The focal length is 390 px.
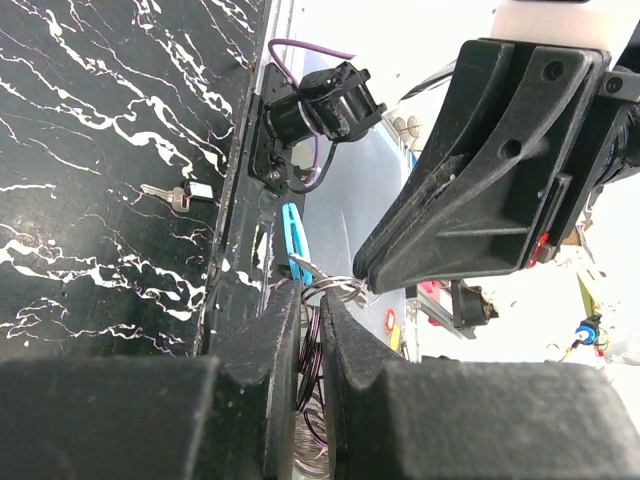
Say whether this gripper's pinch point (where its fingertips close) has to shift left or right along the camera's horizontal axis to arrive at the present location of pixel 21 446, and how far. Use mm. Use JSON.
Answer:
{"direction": "left", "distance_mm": 20}

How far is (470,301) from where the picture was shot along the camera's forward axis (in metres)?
1.046

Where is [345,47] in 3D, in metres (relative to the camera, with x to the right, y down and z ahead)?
(0.064, -0.378, 0.755)

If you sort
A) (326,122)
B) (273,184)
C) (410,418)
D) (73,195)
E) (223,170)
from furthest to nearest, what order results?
(273,184), (326,122), (223,170), (73,195), (410,418)

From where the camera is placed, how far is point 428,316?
3.170ft

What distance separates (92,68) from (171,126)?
8.4 centimetres

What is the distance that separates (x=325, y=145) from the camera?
0.664 meters

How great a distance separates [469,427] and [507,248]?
18.1cm

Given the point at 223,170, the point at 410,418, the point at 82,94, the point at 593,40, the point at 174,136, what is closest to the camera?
the point at 410,418

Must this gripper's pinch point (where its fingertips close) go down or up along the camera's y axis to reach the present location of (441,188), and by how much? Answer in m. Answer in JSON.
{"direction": "up", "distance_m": 0.042}

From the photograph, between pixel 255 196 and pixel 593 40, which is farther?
pixel 255 196

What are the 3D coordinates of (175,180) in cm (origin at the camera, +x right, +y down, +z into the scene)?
(-13.6, -6.2, 38.7)

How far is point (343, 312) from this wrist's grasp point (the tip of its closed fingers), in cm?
4.0

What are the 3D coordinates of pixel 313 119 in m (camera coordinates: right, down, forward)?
(0.001, -0.157, 0.498)

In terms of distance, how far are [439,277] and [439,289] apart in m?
0.899

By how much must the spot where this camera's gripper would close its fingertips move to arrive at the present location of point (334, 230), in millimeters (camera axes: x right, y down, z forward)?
(37, -39, 490)

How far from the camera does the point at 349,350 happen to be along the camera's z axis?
83 millimetres

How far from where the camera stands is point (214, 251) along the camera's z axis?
41.4 cm

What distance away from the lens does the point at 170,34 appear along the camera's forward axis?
0.420 meters

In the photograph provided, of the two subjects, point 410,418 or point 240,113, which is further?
point 240,113

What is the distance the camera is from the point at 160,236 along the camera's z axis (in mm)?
361

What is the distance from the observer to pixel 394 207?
0.578 ft

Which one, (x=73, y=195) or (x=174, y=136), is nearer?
(x=73, y=195)

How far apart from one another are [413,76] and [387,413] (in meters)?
0.479

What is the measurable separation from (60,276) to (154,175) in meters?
0.127

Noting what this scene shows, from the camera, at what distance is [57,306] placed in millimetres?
277
